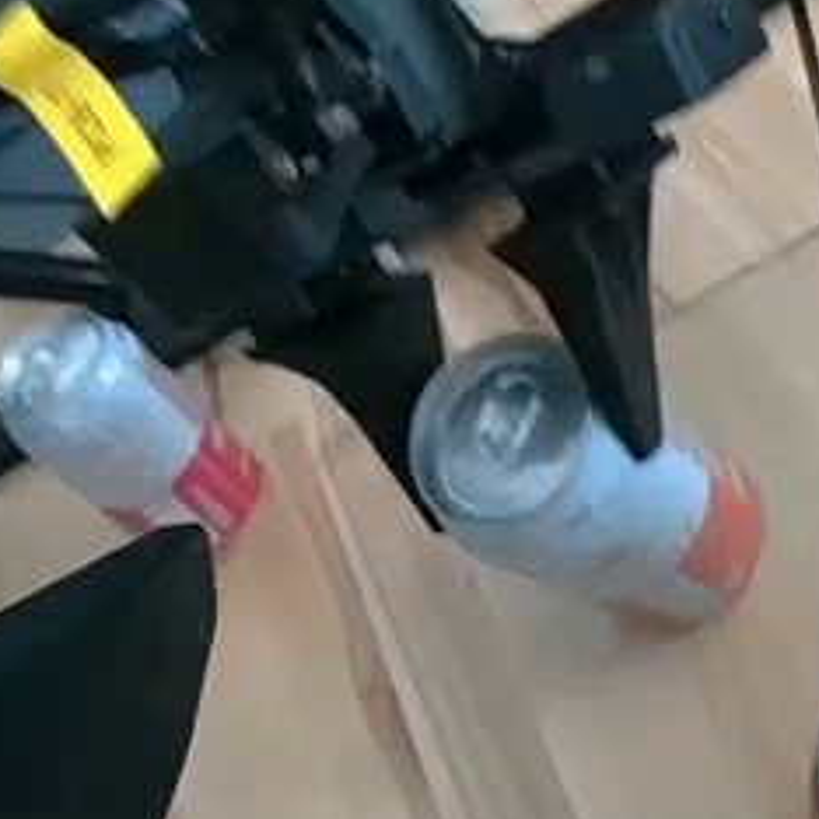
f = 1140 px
In this gripper camera view, is the plain silver-topped can located at [103, 418] narrow enough to fit between fingers that open to 4 inches? Return a boolean.
true
which direction does the plain silver-topped can located at [103, 418] need to be dragged to reach the placed can located at [624, 530], right or left?
right
Okay, so there's the plain silver-topped can located at [103, 418]. Is the placed can located at [624, 530] closer to the camera than that, or farther?
closer
